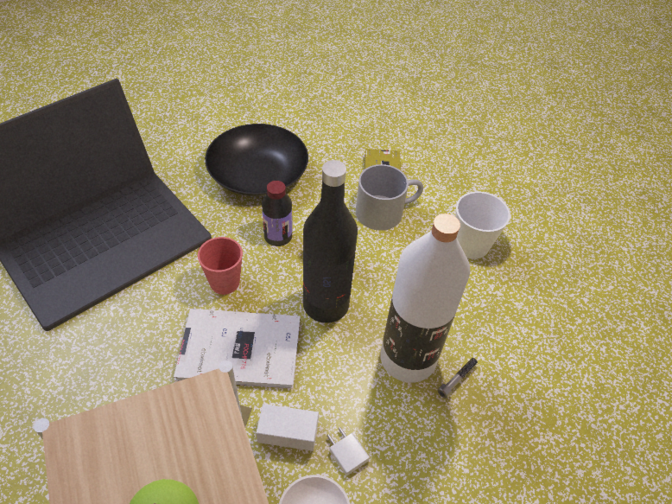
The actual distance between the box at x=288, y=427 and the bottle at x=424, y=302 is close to 10 inches.
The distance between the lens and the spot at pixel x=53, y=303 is 37 inches.
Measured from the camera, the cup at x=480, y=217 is 42 inches away.
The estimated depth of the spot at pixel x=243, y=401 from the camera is 34 inches.
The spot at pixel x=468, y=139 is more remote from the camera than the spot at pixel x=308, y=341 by 12 inches.
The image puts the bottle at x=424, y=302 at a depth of 29 inches.
